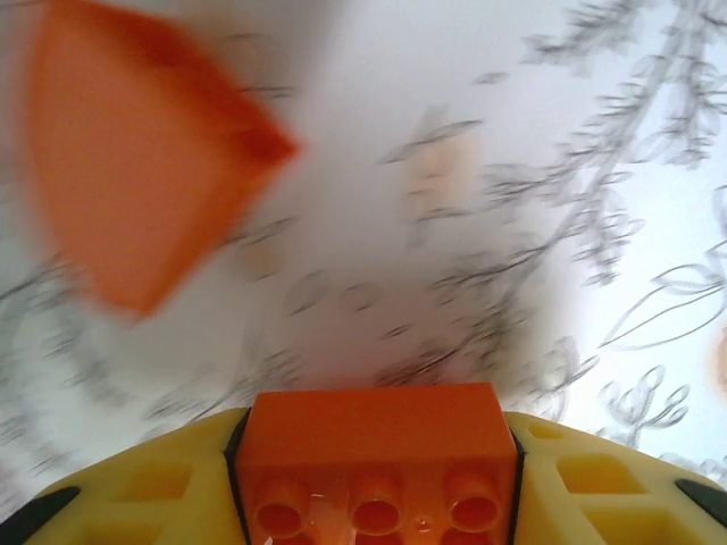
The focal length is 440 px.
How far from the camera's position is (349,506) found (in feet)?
0.236

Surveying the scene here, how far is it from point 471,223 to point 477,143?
15 millimetres

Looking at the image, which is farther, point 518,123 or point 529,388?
point 529,388

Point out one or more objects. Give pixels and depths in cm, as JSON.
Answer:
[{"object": "orange lego", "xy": [374, 425], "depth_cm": 7.7}]

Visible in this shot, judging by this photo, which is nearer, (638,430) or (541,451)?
(541,451)

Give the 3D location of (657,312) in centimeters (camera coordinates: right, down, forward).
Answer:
(6.1, 0.8, 9.3)

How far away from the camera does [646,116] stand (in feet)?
0.255

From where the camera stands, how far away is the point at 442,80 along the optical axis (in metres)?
0.077

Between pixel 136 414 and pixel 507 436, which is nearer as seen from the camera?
pixel 507 436

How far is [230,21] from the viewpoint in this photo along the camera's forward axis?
0.075m

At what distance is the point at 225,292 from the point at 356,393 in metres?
0.036

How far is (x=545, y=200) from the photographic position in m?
0.084

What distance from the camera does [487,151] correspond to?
0.267 feet

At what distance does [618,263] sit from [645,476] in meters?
0.042

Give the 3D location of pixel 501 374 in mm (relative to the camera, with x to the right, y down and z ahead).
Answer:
(30, 23, 100)

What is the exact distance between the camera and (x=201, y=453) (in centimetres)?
7.3

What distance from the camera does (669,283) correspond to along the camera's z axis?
3.54 inches

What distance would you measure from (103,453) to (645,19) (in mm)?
152
